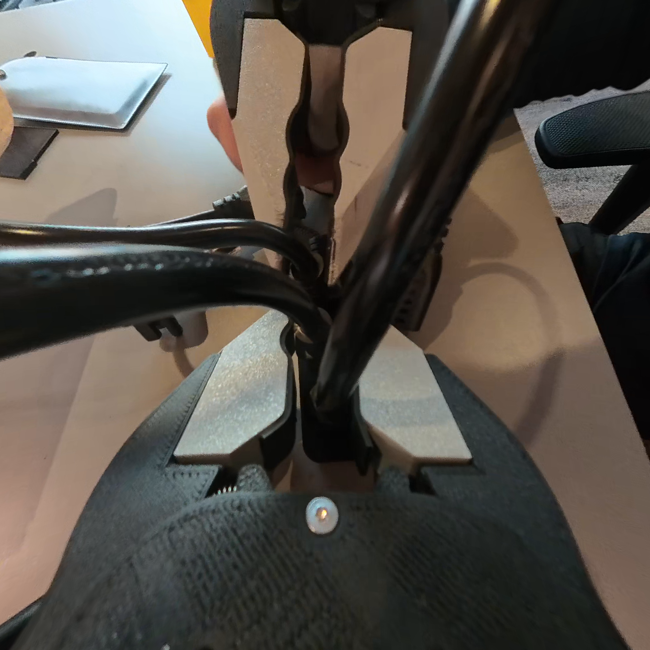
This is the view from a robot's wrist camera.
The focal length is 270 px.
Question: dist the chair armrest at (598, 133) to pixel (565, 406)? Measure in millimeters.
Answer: They're about 314 millimeters apart.

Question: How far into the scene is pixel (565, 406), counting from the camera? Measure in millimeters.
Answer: Roughly 151 millimeters from the viewpoint.

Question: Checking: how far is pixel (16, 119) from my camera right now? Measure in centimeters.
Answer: Its depth is about 32.5 centimeters.

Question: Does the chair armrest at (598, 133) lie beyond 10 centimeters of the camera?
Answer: Yes

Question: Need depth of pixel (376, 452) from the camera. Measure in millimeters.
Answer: Roughly 70 millimeters.

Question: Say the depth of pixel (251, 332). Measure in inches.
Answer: The camera is 4.1 inches from pixel (251, 332).

